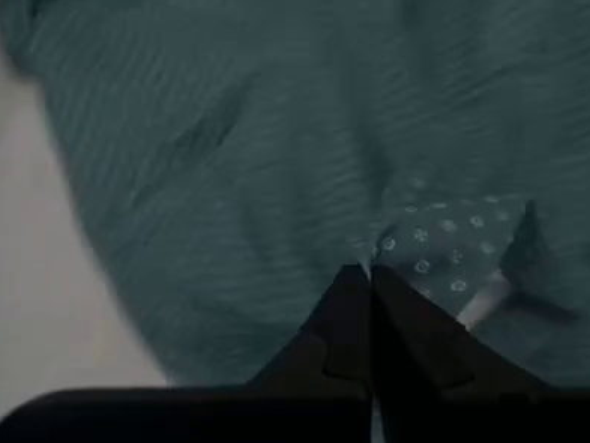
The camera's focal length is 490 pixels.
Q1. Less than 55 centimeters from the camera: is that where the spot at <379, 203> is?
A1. yes

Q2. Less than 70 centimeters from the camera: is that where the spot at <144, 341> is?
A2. yes

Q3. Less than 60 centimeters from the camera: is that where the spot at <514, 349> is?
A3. yes

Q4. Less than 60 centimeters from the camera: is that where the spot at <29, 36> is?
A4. yes

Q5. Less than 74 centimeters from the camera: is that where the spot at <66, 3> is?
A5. yes

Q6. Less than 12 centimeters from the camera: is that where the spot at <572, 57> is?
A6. no

